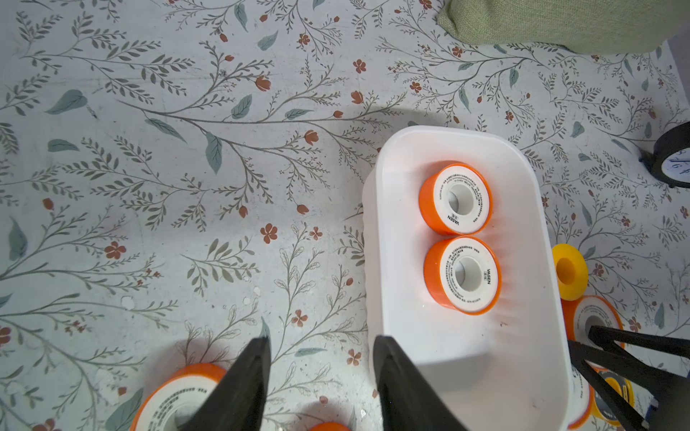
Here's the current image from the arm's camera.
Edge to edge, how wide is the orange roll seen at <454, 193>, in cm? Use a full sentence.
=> To fit around the orange roll seen at <454, 193>, the fingers should spread 7.3 cm.
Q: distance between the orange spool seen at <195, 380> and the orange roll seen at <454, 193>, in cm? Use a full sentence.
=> distance from the orange spool seen at <195, 380> to the orange roll seen at <454, 193> is roughly 27.9 cm
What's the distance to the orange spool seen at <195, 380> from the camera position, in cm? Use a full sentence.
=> The orange spool seen at <195, 380> has a depth from the camera of 17.9 cm.
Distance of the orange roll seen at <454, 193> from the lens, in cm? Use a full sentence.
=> The orange roll seen at <454, 193> appears at a camera distance of 25.6 cm.
